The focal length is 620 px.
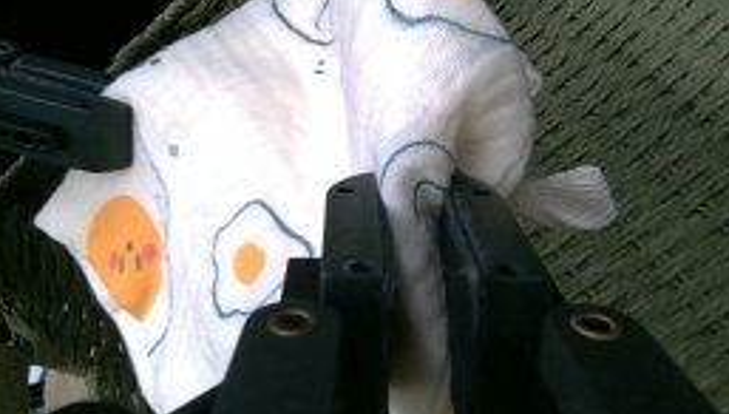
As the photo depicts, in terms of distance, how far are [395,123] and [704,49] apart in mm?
195

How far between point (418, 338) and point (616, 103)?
0.646 ft

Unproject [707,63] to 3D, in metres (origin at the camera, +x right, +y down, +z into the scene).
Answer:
(0.133, -0.056, 0.240)

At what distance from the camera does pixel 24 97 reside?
0.17m

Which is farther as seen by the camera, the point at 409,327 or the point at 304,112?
the point at 304,112

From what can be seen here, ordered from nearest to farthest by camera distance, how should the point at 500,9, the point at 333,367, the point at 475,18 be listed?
the point at 333,367
the point at 475,18
the point at 500,9

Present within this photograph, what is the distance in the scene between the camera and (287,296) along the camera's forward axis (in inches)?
3.24

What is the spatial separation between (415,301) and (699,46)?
211mm

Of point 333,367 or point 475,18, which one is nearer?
point 333,367

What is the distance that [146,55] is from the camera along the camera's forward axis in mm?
266

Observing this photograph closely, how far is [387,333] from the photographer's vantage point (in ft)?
0.25

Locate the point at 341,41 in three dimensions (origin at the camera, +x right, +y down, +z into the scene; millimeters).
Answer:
(-6, -42, 155)

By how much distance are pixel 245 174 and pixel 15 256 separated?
16.4 cm

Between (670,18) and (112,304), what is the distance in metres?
0.24

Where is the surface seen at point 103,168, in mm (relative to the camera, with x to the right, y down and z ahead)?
(-80, -12, 185)

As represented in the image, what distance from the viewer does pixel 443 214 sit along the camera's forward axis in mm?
97

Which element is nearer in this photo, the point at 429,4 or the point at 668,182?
the point at 429,4

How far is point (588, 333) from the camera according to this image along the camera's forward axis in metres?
0.07

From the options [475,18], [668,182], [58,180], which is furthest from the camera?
[58,180]

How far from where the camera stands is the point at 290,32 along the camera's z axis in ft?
0.58

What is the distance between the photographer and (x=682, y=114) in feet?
0.79

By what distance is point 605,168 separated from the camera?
24.7cm

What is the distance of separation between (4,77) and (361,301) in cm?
15.4
